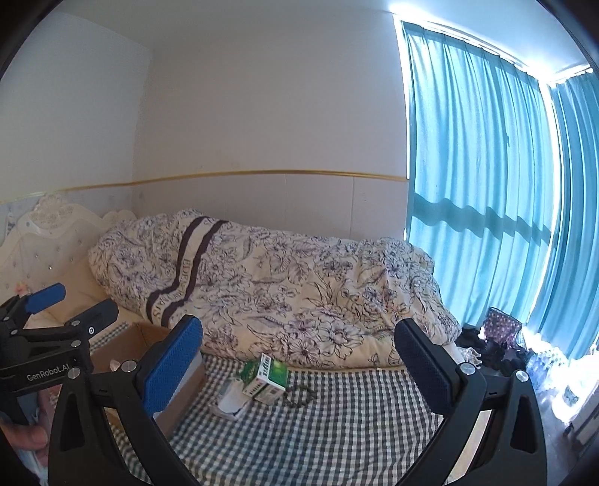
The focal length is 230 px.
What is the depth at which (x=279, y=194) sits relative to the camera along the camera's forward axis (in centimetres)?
135.0

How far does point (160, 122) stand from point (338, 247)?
1667 millimetres

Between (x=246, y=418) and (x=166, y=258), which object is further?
(x=166, y=258)

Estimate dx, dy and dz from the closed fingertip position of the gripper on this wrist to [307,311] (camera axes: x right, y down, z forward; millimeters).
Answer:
(27, 158, 601)

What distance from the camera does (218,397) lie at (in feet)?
1.418

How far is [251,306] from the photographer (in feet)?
2.520

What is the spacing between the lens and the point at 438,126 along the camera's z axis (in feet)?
3.670

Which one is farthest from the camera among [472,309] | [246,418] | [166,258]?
[472,309]

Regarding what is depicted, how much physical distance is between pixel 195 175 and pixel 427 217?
156.0 cm

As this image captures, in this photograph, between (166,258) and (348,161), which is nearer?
(166,258)

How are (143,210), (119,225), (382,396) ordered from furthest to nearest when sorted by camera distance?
(143,210) > (119,225) > (382,396)

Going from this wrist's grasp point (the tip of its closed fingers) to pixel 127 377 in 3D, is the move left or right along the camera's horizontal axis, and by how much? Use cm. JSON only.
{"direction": "left", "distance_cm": 6.1}

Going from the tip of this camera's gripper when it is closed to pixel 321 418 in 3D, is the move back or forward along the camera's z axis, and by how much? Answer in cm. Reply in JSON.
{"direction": "forward", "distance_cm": 30.2}

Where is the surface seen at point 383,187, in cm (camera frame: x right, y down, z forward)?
(49.1, -36.7, 124.4)

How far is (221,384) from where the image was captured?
20.68 inches

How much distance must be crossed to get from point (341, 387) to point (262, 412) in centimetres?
20.9

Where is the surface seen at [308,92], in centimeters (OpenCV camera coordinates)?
(5.6, -98.0, 118.0)

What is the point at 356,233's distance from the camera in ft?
4.377

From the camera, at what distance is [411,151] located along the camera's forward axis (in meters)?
1.194

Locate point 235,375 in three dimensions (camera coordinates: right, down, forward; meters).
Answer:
(-0.177, 0.346, 0.559)

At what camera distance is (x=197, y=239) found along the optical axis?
968mm

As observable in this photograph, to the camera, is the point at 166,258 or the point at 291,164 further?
the point at 291,164

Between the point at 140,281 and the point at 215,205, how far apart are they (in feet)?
2.576

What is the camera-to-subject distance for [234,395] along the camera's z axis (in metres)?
0.452

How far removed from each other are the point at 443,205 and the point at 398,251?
0.734m

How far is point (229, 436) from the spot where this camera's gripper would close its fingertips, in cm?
46.1

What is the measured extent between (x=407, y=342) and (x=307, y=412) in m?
0.493
